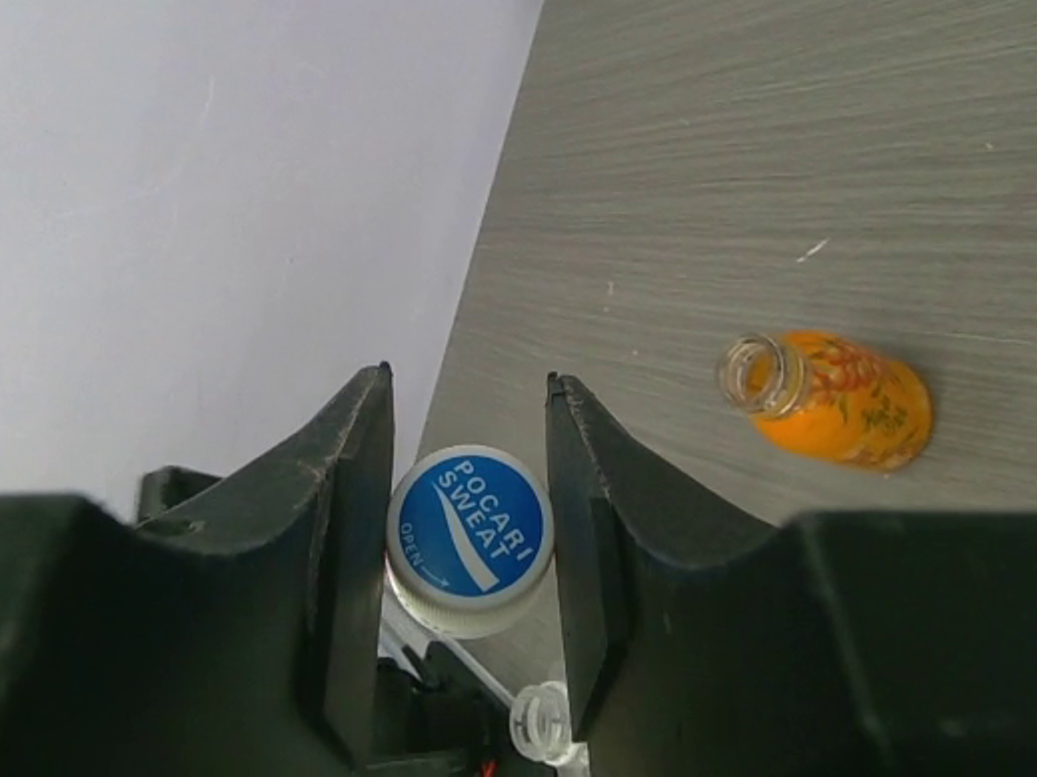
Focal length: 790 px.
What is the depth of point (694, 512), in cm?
8.0
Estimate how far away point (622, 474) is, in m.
0.094
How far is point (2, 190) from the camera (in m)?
0.687
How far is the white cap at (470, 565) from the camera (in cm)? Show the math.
Real span: about 3.0 cm
Opposite edges: (470, 446), (470, 636)
Span in pixels = 636 - 446 = 190 px
Distance from the camera = focal length * real span / span in pixels = 790 * 3.0 / 190 = 12.5 cm
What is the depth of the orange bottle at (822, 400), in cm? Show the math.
Real span: about 5.9 cm
Opposite edges: (809, 456), (839, 338)
Span in pixels = sqrt((839 - 809)^2 + (456 - 338)^2) = 122 px
Distance from the camera = focal length * real span / span in pixels = 790 * 5.9 / 122 = 38.2 cm
